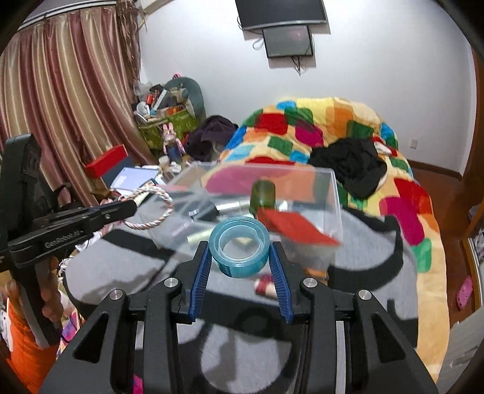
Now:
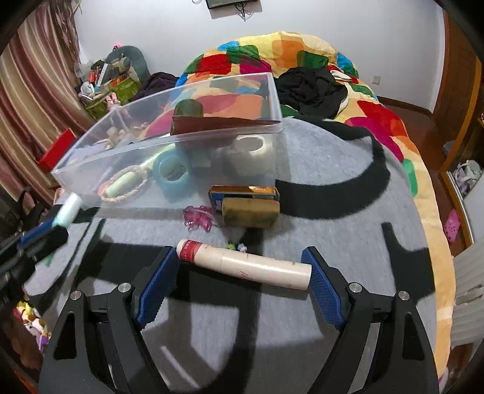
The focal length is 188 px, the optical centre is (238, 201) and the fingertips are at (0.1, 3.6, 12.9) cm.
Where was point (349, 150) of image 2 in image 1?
[378, 242]
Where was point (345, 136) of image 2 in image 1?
[377, 229]
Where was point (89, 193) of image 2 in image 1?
[167, 235]
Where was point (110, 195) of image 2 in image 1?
[188, 245]
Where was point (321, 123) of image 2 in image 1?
[362, 217]
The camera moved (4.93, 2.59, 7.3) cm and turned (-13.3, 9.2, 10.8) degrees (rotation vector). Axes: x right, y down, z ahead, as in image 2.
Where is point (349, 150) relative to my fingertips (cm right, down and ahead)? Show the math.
Match in image 1: (378, 242)
Lens distortion: too large to triangulate
Estimated depth: about 17.4 cm
Right of the camera: about 12.3 cm
Down from the camera: about -5.5 cm
From the fingertips = (right, down, depth) - fingertips = (12.3, -5.5, 17.4) - (0.1, 3.6, 12.9) = (12.2, -9.1, 4.5) cm
Is that point where the fingertips would close? no
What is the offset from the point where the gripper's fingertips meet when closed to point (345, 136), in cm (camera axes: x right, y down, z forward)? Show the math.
Match in image 1: (377, 229)
Lens distortion: too large to triangulate
Estimated depth: about 18.5 cm
Right of the camera: about 12.7 cm
Down from the camera: about -7.6 cm
From the fingertips = (right, down, depth) - fingertips = (12.7, -7.6, 18.5) - (0.1, 3.6, 12.9) = (12.6, -11.2, 5.6) cm
Is that point where the fingertips would close? no
